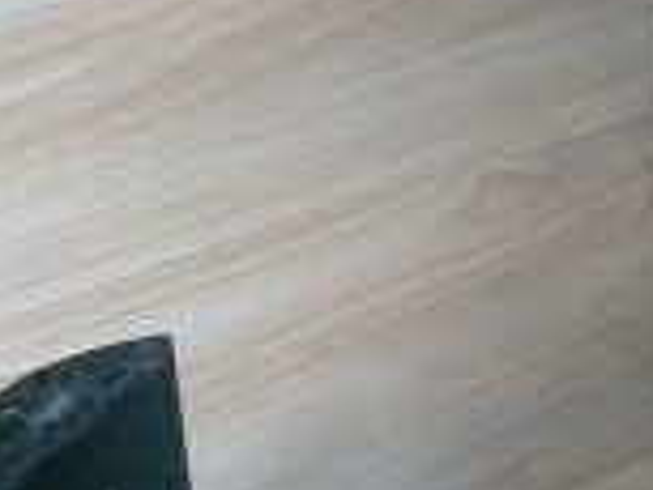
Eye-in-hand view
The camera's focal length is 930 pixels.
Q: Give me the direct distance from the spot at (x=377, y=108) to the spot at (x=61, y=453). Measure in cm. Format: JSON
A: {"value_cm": 14.4}
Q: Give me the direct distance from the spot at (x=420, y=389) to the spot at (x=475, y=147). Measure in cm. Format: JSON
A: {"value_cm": 6.0}
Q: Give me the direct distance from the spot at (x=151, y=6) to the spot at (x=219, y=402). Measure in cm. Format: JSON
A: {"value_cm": 11.6}
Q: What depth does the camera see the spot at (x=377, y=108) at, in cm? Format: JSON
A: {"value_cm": 20.8}
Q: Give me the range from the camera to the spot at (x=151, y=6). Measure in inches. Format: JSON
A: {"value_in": 9.6}
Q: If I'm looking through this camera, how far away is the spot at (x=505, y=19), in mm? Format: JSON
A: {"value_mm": 222}
